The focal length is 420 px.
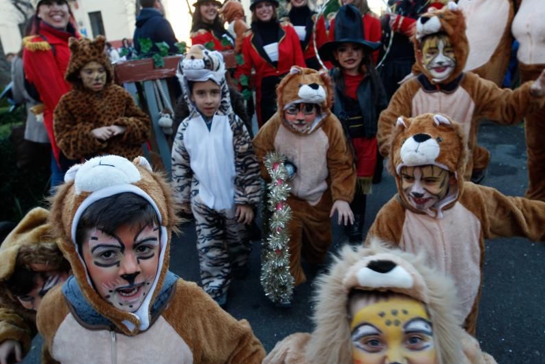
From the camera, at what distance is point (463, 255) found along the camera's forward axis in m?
1.96

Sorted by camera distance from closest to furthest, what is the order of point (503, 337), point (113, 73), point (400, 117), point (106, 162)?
point (106, 162)
point (400, 117)
point (503, 337)
point (113, 73)

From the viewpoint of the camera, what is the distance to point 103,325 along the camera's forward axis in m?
1.35

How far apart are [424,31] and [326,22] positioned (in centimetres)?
171

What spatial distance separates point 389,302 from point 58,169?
2.91m

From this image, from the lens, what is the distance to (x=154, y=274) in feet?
4.25

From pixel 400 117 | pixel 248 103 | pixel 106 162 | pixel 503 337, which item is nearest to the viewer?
pixel 106 162

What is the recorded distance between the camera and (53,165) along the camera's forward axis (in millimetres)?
3297

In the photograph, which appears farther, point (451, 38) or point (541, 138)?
point (541, 138)

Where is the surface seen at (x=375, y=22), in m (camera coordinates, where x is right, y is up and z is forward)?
(0.89, 1.37, 3.60)

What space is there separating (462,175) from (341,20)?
1.82 metres

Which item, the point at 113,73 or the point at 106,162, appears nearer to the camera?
the point at 106,162

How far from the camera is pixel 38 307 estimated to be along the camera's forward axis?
1.59m

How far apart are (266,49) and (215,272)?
229 cm

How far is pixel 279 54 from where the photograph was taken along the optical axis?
13.2 feet

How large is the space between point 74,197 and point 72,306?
42 centimetres

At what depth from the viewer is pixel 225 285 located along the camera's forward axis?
2.86 m

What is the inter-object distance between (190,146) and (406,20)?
2.36m

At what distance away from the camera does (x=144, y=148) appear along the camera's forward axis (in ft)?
13.1

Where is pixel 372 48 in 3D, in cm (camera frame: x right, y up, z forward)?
(72, 97, 303)

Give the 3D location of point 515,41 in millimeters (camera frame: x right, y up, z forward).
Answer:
(1938, 1123, 3367)

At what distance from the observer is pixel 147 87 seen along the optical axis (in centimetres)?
381

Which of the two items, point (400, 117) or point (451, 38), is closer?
point (400, 117)
